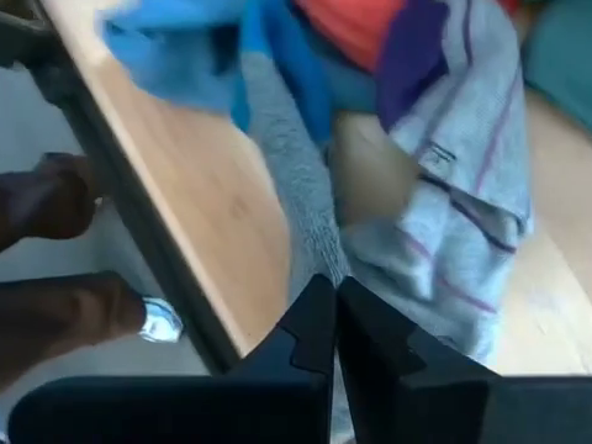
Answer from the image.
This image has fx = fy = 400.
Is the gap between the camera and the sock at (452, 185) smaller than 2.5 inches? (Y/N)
N

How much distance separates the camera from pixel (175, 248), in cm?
about 18.9 centimetres

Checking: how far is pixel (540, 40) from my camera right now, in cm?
about 12.8 centimetres

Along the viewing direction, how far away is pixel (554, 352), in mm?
about 150 millimetres

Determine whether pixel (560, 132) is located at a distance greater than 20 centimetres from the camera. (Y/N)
N

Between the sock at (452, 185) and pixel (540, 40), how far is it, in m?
about 0.056 metres

